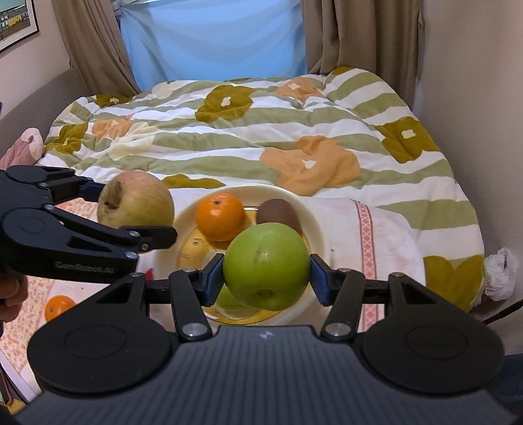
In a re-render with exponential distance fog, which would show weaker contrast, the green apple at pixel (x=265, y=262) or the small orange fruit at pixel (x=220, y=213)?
the small orange fruit
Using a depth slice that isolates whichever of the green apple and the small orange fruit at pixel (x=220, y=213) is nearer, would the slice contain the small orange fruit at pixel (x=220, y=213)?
no
